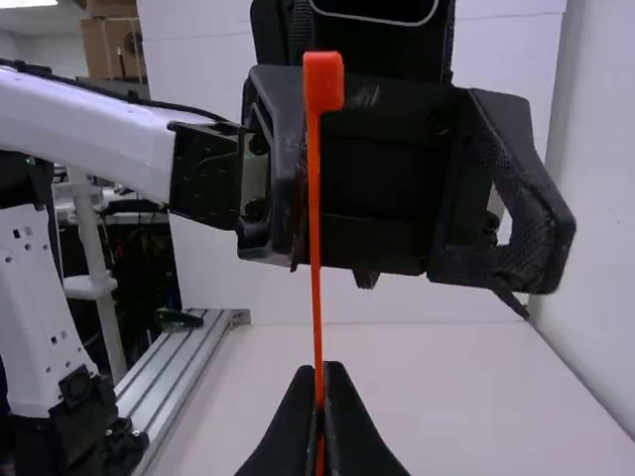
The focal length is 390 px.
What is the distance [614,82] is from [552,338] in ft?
1.59

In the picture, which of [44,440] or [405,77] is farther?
[44,440]

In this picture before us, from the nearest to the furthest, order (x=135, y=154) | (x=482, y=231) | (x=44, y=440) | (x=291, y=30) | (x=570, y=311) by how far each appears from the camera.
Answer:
(x=482, y=231)
(x=291, y=30)
(x=135, y=154)
(x=44, y=440)
(x=570, y=311)

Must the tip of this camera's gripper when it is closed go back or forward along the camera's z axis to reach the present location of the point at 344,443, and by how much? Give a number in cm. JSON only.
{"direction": "back", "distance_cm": 3.6}

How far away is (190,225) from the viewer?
83.2 cm

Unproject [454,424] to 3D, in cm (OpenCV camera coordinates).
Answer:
(20.3, 27.3, 57.8)

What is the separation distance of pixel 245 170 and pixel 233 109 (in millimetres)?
680

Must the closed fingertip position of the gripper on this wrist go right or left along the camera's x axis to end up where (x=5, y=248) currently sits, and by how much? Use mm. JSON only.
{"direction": "left", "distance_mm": 260}

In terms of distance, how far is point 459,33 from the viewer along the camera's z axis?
2.265 ft

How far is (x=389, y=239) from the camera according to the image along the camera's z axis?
0.471 ft

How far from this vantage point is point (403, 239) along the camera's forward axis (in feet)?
0.47

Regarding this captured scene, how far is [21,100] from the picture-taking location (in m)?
0.26

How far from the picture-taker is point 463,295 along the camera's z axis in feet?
2.75

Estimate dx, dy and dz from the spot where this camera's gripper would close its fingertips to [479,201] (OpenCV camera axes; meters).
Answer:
(0.052, -0.048, 0.032)

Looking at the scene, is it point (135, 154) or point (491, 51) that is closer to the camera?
point (135, 154)

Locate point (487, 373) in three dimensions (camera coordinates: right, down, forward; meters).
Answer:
(0.301, 0.233, 0.689)

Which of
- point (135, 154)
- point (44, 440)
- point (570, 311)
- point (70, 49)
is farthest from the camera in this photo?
point (70, 49)

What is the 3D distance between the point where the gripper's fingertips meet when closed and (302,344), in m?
0.73

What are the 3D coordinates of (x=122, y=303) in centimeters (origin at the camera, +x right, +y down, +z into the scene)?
(-95.6, 29.9, 188.4)

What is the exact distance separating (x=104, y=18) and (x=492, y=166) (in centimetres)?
301.0

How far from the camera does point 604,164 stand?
0.62 m

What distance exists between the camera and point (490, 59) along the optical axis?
70.1 cm

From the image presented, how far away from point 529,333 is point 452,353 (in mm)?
190

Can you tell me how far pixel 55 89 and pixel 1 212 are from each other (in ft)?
0.42

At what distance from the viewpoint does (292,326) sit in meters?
0.87

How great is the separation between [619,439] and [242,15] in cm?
90.5

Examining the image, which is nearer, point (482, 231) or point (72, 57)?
point (482, 231)
